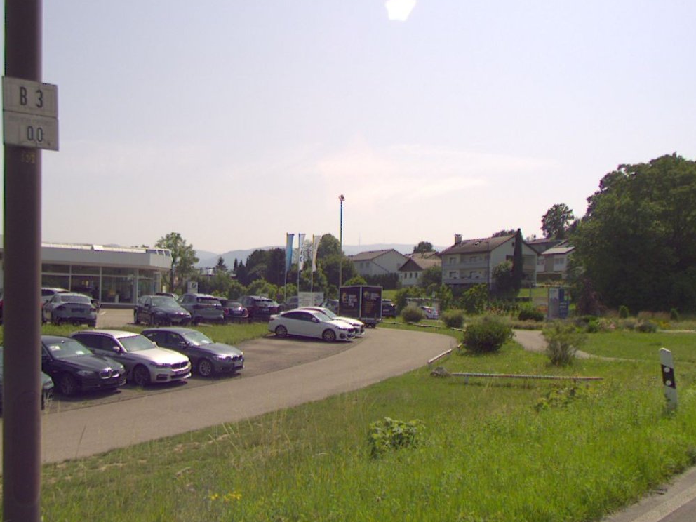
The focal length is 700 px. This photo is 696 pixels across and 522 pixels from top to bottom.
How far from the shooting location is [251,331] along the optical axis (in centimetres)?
3451

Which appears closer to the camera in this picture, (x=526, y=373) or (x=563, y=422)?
(x=563, y=422)

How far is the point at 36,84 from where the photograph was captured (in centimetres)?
255

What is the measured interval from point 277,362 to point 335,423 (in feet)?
37.0

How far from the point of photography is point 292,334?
36128 millimetres

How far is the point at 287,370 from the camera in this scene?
24.3m

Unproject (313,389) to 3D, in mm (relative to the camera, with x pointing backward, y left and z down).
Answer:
(-20257, 1029, 3577)

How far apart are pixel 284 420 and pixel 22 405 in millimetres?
7038

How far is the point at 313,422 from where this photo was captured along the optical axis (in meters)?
15.2

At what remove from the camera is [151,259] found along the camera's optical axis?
56.9m

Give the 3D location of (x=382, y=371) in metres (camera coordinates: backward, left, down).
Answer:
(-24.14, -1.09, 3.62)

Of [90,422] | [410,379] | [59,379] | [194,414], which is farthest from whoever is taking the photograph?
[410,379]

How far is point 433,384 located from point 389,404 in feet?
11.7

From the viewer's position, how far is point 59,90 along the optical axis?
2614 mm

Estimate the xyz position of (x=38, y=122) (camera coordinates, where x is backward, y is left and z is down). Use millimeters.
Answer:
(-2559, 1187, -521)

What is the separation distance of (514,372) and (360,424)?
9.76 meters

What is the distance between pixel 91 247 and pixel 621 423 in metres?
51.3

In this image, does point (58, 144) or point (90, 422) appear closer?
point (58, 144)

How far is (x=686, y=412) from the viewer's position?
29.4ft

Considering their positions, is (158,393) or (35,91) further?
(158,393)

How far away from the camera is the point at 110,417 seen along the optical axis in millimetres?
15764

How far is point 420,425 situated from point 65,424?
786 cm

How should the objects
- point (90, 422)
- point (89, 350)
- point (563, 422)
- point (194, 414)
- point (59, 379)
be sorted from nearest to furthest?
point (563, 422)
point (90, 422)
point (194, 414)
point (59, 379)
point (89, 350)
